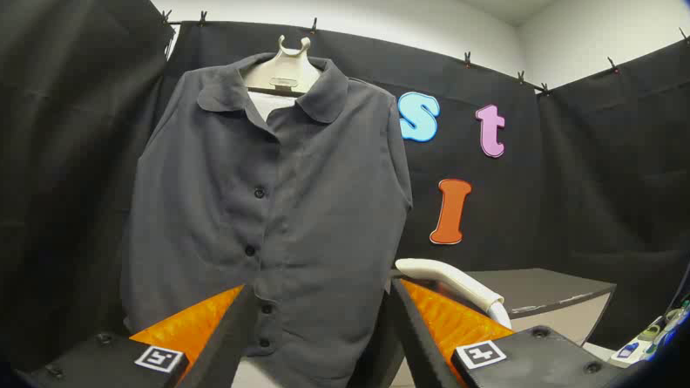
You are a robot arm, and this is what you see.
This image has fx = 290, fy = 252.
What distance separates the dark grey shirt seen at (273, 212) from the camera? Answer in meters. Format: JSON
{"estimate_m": 0.401}
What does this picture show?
A dark grey button-up shirt hangs on a light-coloured hanger in front of black curtains with colourful letters on them, seen from behind a gripper with orange fingers.
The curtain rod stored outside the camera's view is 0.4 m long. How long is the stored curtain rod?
0.4 m
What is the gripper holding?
Nothing; it appears to be open and empty.
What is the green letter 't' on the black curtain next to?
The letter 't' is pink or purple, not green, and it is next to a blue 's'.
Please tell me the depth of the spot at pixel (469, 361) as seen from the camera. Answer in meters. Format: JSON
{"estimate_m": 0.069}
